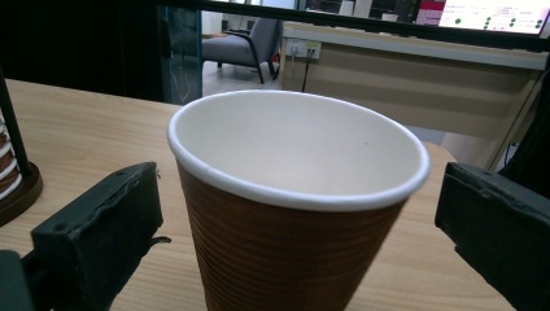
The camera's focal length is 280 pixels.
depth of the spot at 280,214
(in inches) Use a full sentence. The spot at 280,214 sits 2.6 in from the camera.
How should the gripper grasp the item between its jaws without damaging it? Gently, to avoid crushing it
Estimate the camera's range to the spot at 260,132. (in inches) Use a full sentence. The distance from the camera to the spot at 260,132 is 5.6 in.
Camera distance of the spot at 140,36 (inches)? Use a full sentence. The z-distance from the camera to the spot at 140,36 is 52.3 in.
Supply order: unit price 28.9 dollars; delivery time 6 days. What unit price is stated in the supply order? 28.9 dollars
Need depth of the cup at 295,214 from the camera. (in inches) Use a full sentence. In camera coordinates, the cup at 295,214 has a depth of 2.6 in.
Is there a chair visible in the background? Yes, there is.
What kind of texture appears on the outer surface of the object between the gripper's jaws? Horizontal ridges
